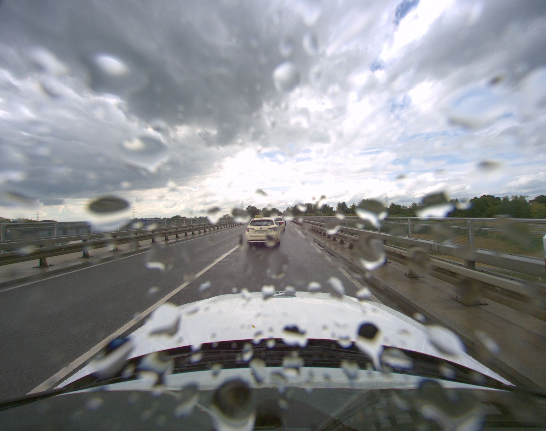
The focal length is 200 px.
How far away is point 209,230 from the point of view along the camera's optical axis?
20.9m

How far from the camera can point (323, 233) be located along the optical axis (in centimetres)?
1390

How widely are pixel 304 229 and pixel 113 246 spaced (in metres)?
15.8

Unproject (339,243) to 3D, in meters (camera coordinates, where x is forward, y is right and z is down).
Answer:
(9.70, 2.98, 1.39)

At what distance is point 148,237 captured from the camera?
10683 mm

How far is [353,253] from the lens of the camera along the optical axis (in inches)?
285

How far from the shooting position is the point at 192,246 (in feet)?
34.0

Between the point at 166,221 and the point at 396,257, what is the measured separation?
62.4 ft

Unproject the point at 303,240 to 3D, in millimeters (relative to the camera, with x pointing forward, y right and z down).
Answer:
(12062, 1579, 1536)

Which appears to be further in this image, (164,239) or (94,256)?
(164,239)

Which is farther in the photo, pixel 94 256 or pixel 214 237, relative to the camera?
pixel 214 237

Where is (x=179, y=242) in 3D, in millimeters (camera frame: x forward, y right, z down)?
(12034, -5757, 1632)

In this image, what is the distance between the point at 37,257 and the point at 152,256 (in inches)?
115

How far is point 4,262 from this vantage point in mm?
5137

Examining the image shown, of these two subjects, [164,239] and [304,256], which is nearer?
[304,256]

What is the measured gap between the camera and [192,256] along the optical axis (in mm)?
7768

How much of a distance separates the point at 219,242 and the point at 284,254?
550cm

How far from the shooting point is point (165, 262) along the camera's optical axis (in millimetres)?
6937

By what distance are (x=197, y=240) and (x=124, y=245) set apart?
373 cm

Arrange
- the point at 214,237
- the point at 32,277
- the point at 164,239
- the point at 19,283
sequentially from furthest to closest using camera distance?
the point at 214,237 > the point at 164,239 > the point at 32,277 > the point at 19,283

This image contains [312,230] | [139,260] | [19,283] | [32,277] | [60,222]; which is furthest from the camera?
[312,230]

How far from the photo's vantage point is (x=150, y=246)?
10124mm

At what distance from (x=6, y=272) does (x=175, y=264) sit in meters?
4.22
